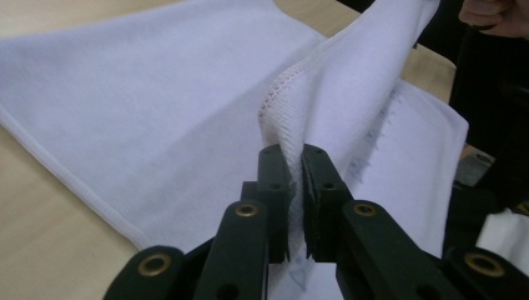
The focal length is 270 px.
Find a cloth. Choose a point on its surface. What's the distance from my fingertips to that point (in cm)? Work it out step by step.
Where the fingertips would meet: at (287, 168), depth ≈ 11.4 cm
Cloth: at (132, 91), depth ≈ 23.3 cm
Forward = object depth − fingertip depth = 23.3 − 11.4 = 11.9 cm
Right of the fingertips ≈ -12.3 cm
Down from the fingertips ≈ -5.8 cm
Distance = √(forward² + right² + down²) = √(11.9² + (-12.3)² + (-5.8)²) = 18.1 cm
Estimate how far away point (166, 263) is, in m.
0.057
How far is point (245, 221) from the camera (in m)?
0.067
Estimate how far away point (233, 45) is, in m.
0.318
